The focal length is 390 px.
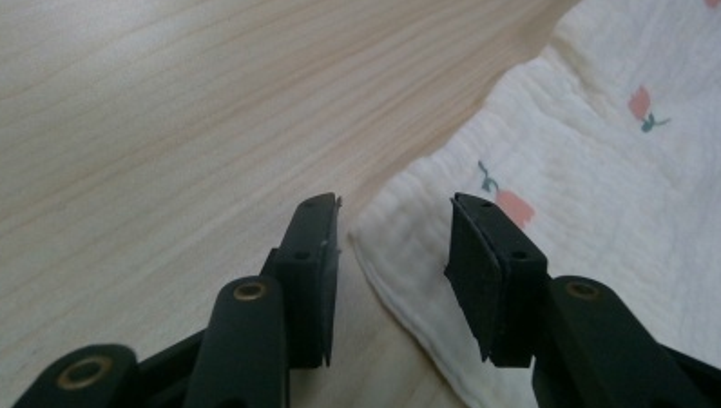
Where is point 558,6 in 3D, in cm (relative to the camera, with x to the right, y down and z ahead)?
(10.6, -10.6, 20.9)

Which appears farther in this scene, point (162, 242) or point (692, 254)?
point (692, 254)

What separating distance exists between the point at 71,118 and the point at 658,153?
218 millimetres

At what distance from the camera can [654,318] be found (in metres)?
0.114

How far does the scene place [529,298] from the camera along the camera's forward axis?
0.073 metres

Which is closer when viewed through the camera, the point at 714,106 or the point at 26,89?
the point at 26,89

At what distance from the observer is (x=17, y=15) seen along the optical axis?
125 mm

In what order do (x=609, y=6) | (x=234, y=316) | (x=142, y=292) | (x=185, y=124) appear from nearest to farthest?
(x=234, y=316) < (x=142, y=292) < (x=185, y=124) < (x=609, y=6)

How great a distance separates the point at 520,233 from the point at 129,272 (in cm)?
9.4

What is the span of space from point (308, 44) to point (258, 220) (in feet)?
0.252

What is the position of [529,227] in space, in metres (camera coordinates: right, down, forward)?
(0.052, 0.007, 0.121)

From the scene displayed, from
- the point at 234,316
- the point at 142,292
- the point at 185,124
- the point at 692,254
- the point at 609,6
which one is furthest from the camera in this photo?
the point at 609,6

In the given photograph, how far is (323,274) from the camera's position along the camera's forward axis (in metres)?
0.075

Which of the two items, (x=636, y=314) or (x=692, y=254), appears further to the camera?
(x=692, y=254)

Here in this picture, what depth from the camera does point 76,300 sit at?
0.094 metres

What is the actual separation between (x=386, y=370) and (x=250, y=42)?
0.397 ft

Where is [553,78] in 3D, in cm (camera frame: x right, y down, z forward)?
(8.3, -5.4, 16.9)

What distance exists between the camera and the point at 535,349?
0.244 ft

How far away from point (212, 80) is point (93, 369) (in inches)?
4.02

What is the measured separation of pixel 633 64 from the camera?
0.599ft

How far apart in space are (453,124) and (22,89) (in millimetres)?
140

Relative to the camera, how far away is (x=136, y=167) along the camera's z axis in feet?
0.368

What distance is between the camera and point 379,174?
132mm
